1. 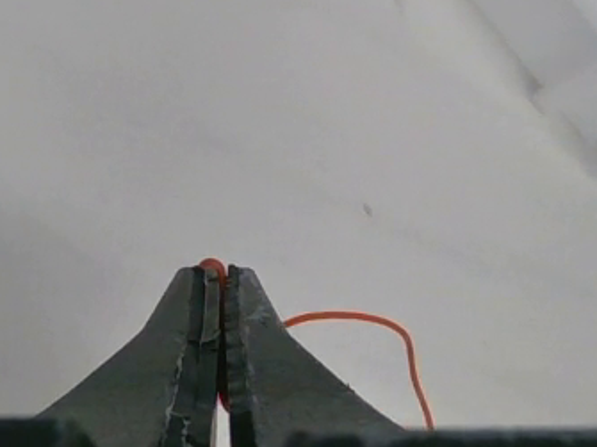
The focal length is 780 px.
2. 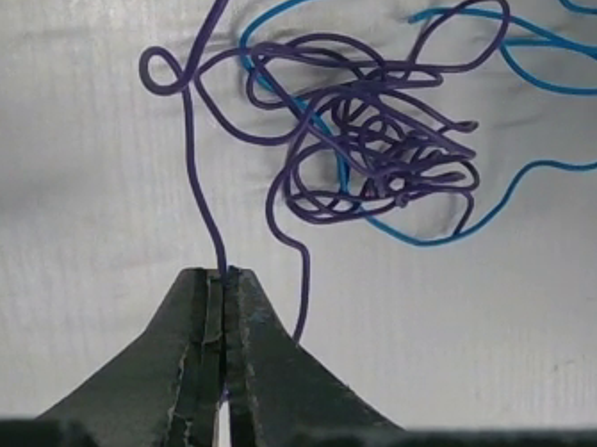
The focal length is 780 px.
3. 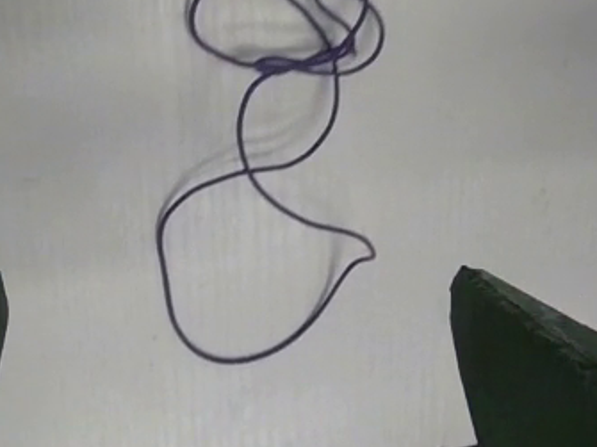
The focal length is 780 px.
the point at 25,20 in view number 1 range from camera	38 centimetres
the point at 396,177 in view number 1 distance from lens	41 centimetres
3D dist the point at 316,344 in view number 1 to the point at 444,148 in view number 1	12 centimetres
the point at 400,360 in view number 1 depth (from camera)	40 centimetres
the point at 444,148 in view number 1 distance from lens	42 centimetres
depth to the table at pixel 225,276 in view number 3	30 centimetres
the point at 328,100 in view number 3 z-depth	29 centimetres
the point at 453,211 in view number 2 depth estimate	26 centimetres
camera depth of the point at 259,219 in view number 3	29 centimetres
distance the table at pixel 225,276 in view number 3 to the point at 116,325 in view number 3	5 centimetres
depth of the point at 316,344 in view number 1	39 centimetres
